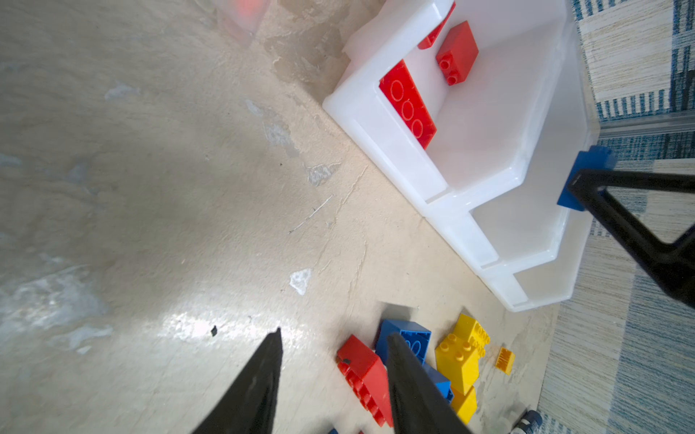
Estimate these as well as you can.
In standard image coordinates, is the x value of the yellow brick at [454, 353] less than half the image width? no
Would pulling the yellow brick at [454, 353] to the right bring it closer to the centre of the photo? no
